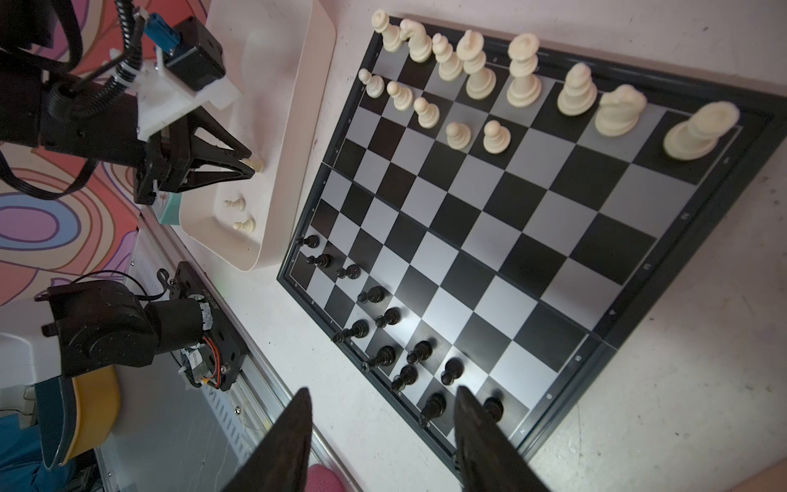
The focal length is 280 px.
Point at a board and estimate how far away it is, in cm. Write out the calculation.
Location: (523, 250)
Endpoints: (380, 96), (649, 308)
Size in pixels = √((649 - 380)² + (308 - 96)²) = 342 px
Real size ≈ 21.8 cm
Depth = focal length × real size / size in pixels = 280 × 21.8 / 342 = 17.8 cm
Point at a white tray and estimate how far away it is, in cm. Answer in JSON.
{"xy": [277, 39], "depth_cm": 33.4}
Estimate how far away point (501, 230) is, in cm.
17.7
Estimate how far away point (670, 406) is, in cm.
14.8
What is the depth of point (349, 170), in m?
0.24
